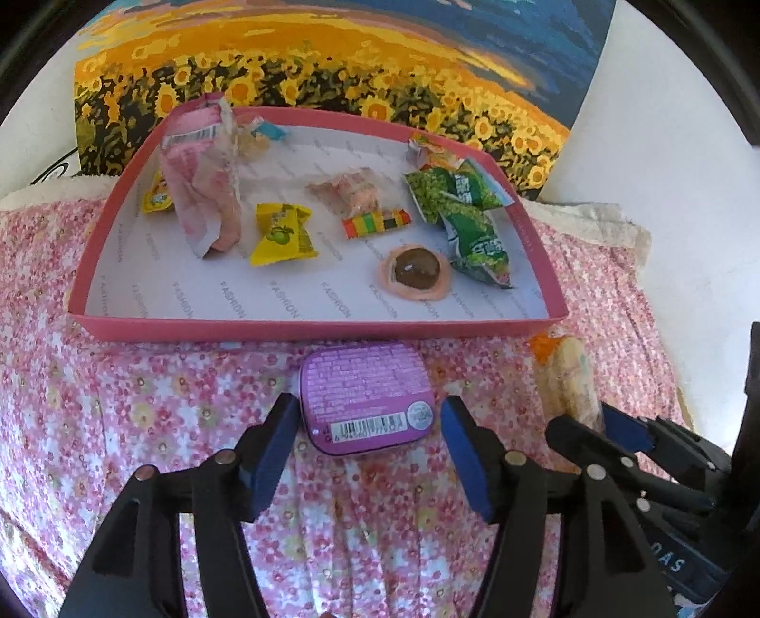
Please work out how wide the purple packet is. In centimeters, please.
Answer:
around 5.7 cm
How far is the pink flowered cloth from me, looking through this camera (centimeters)?
Answer:
around 10.7 cm
the pink pouch near (196, 153) or the tray nearer to camera
Answer:
the pink pouch
